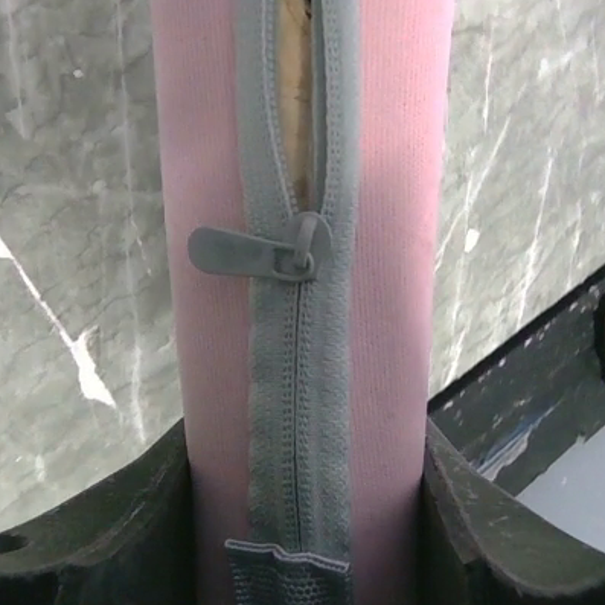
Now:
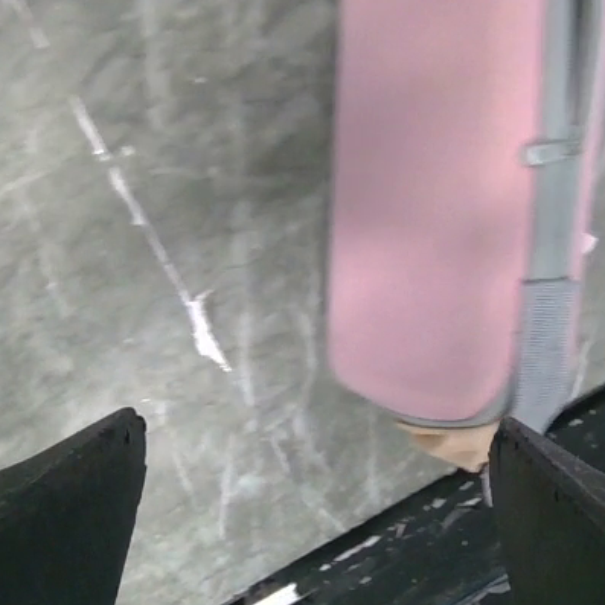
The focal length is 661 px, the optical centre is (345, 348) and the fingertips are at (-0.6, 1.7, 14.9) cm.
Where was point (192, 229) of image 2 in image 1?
[72, 257]
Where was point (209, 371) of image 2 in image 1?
[96, 414]
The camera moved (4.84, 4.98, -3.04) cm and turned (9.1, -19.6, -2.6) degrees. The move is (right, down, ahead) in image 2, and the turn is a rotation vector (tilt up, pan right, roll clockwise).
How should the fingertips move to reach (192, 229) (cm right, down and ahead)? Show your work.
Same point in image 1: (72, 257)
Lens distortion: small
Corrected for the turn = (72, 257) rotated by (-9.1, 19.6, 2.6) degrees = (316, 360)
Parallax in y = 360 - 229 = 131 px
Pixels from centre = 360 - 348 = 12 px
Depth = (focal length * move down - pixels from centre * move ahead) / parallax = (661 * 4.98 - 12 * (-3.04)) / 131 = (3291.78 - (-36.48)) / 131 = 3328.26 / 131 = 25.4 cm
Right of the camera = (x - centre x) * depth / focal length = (192 - 345) * 25.4 / 661 = -5.9 cm
Down from the camera = (y - centre y) * depth / focal length = (229 - 348) * 25.4 / 661 = -4.6 cm
Offset = (right, down, depth) - fingertips = (-5.9, -4.6, 25.4) - (-0.6, 1.7, 14.9) = (-5.3, -6.3, 10.5) cm
Between the fingers? no
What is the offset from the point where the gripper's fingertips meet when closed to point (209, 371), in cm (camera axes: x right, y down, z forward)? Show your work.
Same point in image 1: (96, 414)
Lens distortion: small
Corrected for the turn = (96, 414) rotated by (-9.1, 19.6, 2.6) degrees = (325, 510)
Parallax in y = 510 - 371 = 139 px
Pixels from centre = 510 - 348 = 162 px
Depth = (focal length * move down - pixels from centre * move ahead) / parallax = (661 * 4.98 - 162 * (-3.04)) / 139 = (3291.78 - (-492.48)) / 139 = 3784.26 / 139 = 27.2 cm
Right of the camera = (x - centre x) * depth / focal length = (209 - 345) * 27.2 / 661 = -5.6 cm
Down from the camera = (y - centre y) * depth / focal length = (371 - 348) * 27.2 / 661 = 0.9 cm
Offset = (right, down, depth) - fingertips = (-5.6, 0.9, 27.2) - (-0.6, 1.7, 14.9) = (-5.0, -0.8, 12.3) cm
Between the fingers? no
